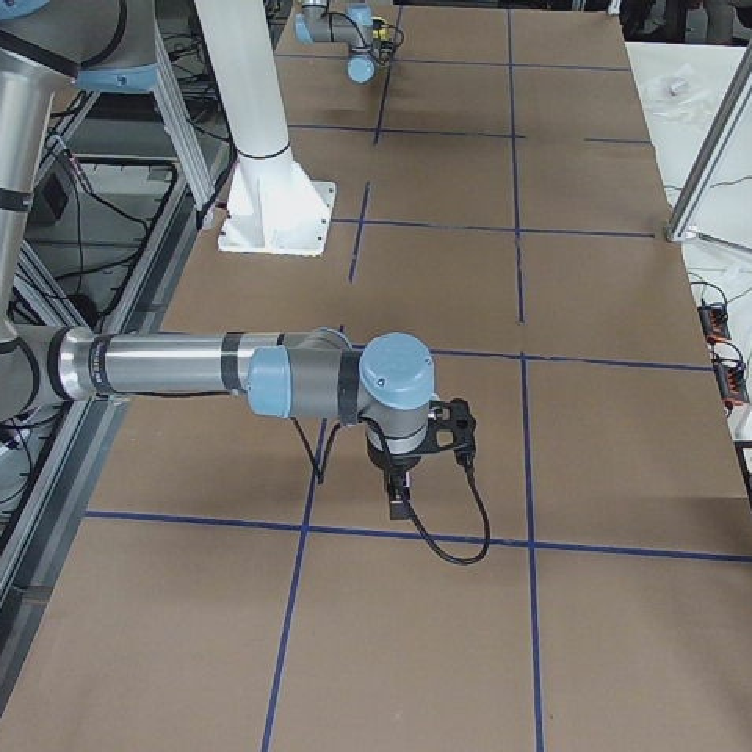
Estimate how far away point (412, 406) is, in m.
0.596
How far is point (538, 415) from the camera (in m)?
1.154
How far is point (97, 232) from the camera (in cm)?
250.2
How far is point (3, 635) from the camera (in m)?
1.701
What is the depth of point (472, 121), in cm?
174.6
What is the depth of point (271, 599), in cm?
95.6
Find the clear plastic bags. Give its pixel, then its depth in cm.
(676, 99), 195.3 cm
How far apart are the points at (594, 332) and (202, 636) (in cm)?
96.0
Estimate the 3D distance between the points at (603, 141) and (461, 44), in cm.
68.5
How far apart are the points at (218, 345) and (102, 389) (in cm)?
16.0
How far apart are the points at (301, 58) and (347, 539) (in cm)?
165.9
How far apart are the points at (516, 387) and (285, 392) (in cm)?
69.2
